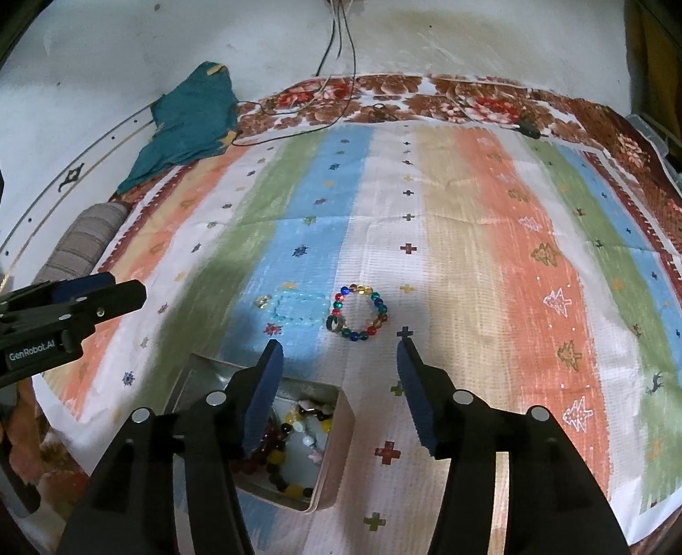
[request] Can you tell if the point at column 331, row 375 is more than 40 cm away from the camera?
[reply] no
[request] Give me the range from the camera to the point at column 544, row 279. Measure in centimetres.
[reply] ~26.2 cm
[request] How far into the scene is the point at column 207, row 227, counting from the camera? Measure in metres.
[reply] ~0.437 m
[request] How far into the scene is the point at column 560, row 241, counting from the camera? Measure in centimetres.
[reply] ~29.3 cm
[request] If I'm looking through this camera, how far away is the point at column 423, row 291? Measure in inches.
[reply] ~11.2 in
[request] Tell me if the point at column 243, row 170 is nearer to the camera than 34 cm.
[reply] no
